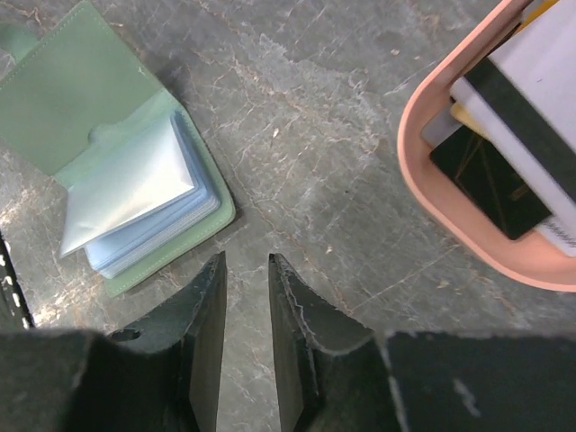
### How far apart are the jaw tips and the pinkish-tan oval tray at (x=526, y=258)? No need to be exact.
The distance from the fingertips to the pinkish-tan oval tray is 0.12 m.

